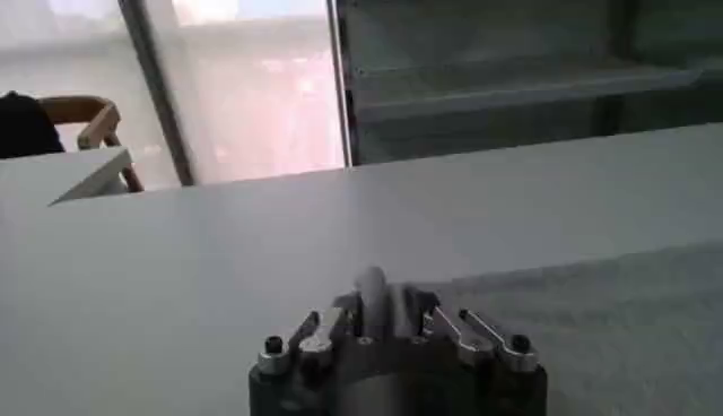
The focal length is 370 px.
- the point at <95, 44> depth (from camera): 53.3 in.
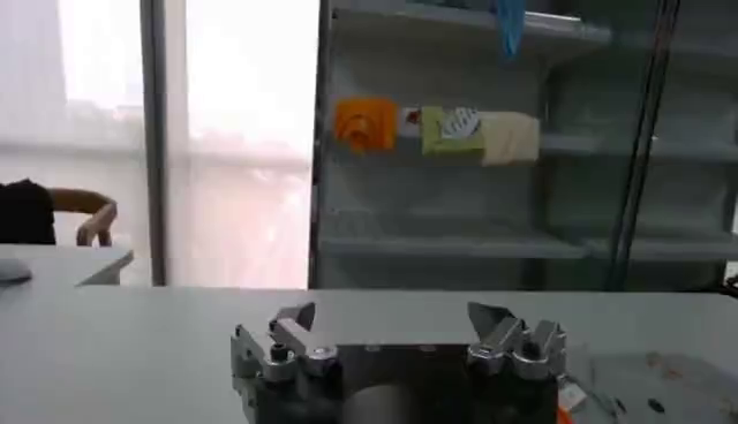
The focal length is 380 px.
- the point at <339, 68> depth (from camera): 57.0 in.
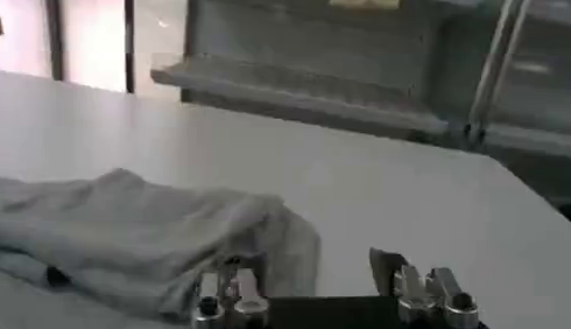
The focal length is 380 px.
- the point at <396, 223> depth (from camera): 13.5 in.
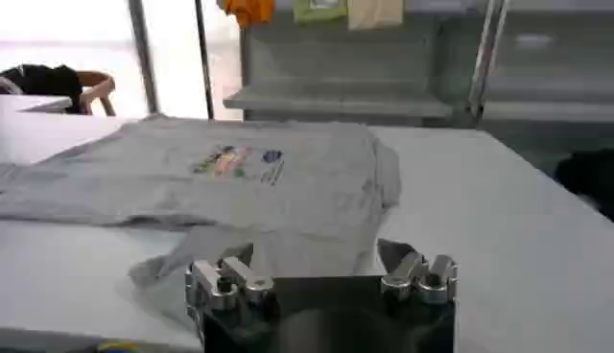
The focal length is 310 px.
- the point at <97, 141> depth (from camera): 23.2 in.
